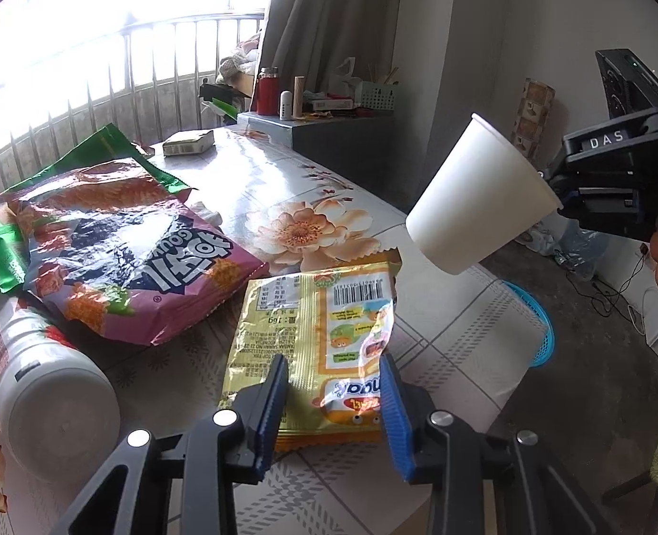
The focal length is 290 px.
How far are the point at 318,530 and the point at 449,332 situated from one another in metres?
0.13

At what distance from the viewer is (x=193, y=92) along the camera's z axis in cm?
159.7

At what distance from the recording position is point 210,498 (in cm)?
4.3

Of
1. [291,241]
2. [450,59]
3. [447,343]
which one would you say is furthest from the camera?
[450,59]

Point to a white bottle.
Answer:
[48,383]

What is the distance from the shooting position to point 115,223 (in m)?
0.15

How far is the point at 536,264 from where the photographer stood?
3.590 feet

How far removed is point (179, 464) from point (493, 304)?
20.8cm

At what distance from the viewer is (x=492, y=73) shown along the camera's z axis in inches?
45.78

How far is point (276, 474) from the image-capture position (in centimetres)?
10.1

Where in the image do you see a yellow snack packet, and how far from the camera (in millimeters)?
[319, 349], 122 millimeters

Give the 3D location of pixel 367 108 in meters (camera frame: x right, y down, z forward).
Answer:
(0.156, -0.651, 1.063)

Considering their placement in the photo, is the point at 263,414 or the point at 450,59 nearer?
the point at 263,414

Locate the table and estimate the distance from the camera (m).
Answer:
(461,335), 0.167 m

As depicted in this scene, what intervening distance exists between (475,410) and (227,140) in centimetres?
50.2

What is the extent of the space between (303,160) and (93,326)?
0.32 meters

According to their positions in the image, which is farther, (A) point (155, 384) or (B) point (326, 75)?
(B) point (326, 75)

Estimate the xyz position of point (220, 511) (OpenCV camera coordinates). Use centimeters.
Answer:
(-2.2, 4.8, 4.0)

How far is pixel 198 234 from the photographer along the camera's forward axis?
170 millimetres

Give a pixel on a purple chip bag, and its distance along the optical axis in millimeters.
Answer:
[129, 258], 137 millimeters

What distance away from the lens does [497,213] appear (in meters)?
0.13
